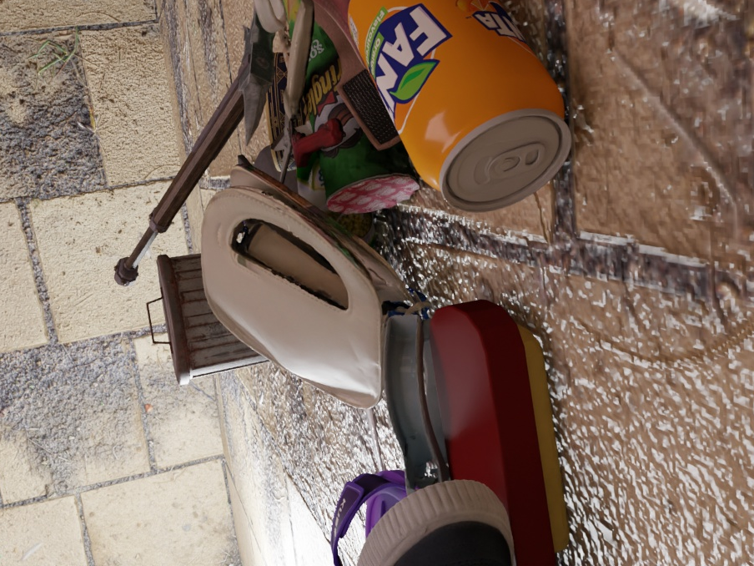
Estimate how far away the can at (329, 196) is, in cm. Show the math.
Edge pixels: (335, 110), (357, 237)
Actual span ≈ 11.5 cm
Apparent span = √((357 − 335)² + (237 − 110)²) = 129 px
Focal length ≈ 770 px
Depth = focal length × actual span / apparent span = 770 × 11.5 / 129 = 68.6 cm
